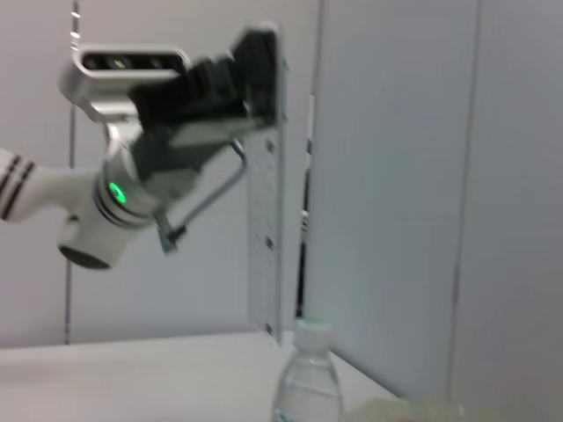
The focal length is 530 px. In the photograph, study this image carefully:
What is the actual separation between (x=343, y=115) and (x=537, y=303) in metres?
0.461

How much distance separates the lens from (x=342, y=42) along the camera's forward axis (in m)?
0.903

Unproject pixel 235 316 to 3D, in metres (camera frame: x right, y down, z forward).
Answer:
(-0.096, 0.194, 0.985)

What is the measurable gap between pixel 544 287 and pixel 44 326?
72.8cm

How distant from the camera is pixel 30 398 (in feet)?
2.155

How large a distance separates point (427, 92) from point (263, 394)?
1.515 feet

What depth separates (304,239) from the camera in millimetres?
1028

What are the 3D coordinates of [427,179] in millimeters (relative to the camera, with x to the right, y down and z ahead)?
(186, -43, 711)

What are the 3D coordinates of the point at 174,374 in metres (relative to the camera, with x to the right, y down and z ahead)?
(-0.161, 0.233, 0.766)

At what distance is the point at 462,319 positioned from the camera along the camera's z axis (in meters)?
0.655

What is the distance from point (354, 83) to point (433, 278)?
0.350 m

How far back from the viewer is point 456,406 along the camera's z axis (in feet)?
1.992

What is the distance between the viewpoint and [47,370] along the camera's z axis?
74.6cm

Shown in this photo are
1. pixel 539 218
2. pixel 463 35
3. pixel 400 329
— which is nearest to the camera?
pixel 539 218

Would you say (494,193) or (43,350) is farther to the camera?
(43,350)

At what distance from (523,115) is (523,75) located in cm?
4.3

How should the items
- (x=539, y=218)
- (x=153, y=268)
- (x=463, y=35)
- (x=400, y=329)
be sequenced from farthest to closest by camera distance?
(x=153, y=268)
(x=400, y=329)
(x=463, y=35)
(x=539, y=218)

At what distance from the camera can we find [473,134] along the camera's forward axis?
637 millimetres

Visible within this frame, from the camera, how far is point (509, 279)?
589 mm

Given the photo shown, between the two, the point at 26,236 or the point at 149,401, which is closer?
the point at 149,401

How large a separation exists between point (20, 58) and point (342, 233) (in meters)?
0.564

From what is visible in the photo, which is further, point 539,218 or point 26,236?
point 26,236

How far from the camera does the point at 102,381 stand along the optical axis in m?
0.728
